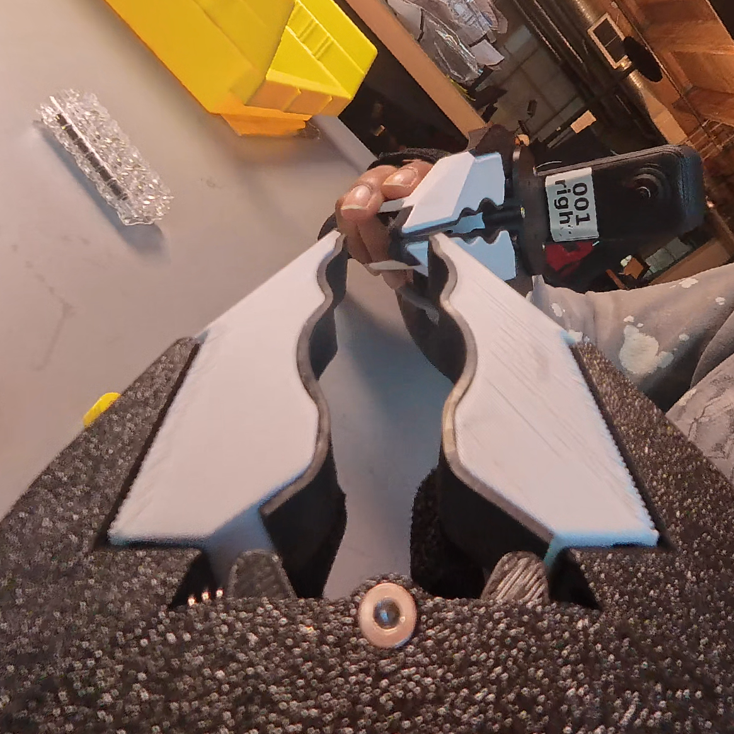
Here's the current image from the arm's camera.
Operator: Which of the surface at <119, 641> and the surface at <65, 50> is at the front, depth-wise?
Robot: the surface at <119, 641>
Operator: How far does the camera sit from the surface at <29, 472>?
Robot: 148 millimeters
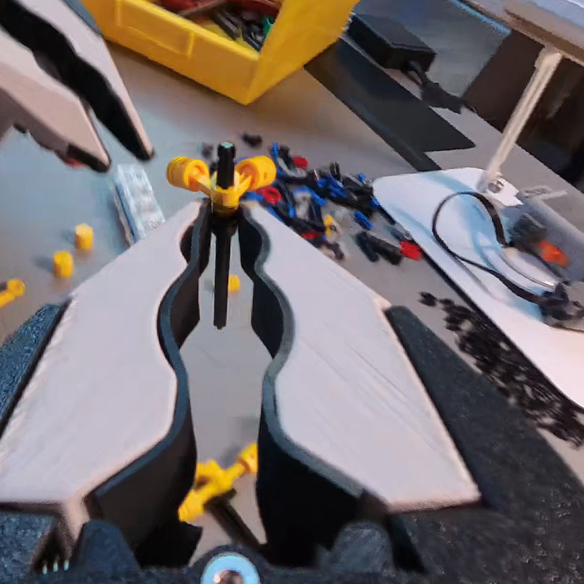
Operator: Which of the surface at <574, 113> and the surface at <45, 364> is at the front, depth-wise?
Robot: the surface at <45, 364>
Operator: How far does the camera sit from the surface at <55, 501>?
Robot: 62 millimeters
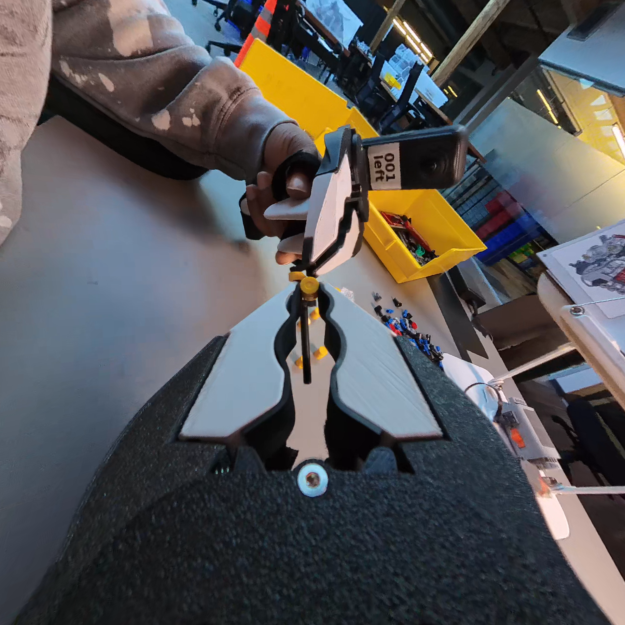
Operator: Which of the surface at <489, 104> and the surface at <563, 60> is at the front, depth-wise?
Robot: the surface at <563, 60>
Operator: How far does the camera sit from the surface at <485, 237>?
Robot: 4686 millimeters
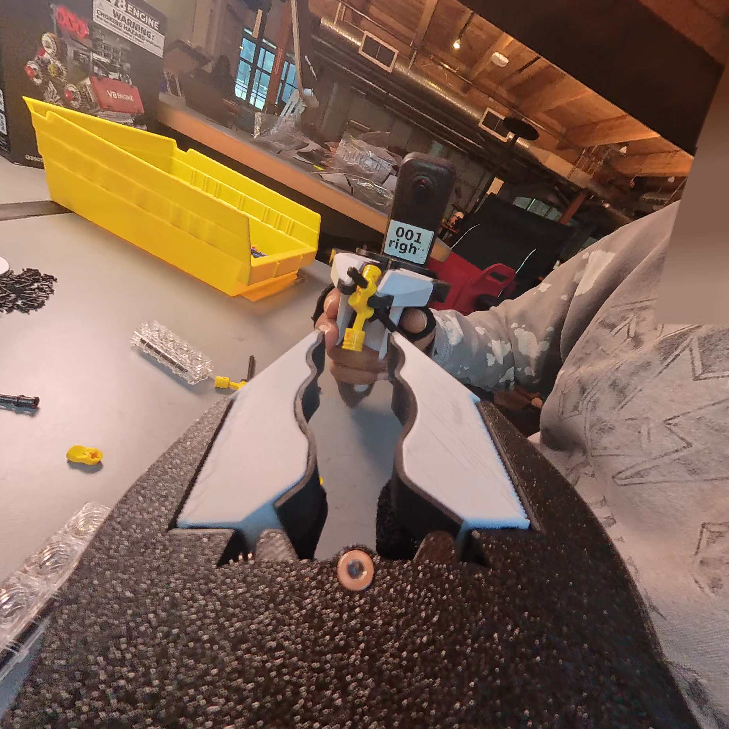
Operator: Which of the surface at <245, 28> and the surface at <125, 416> is at the front, depth-wise?
Robot: the surface at <125, 416>
Operator: How far does the camera sit from the surface at <175, 70>?
Robot: 745 millimeters
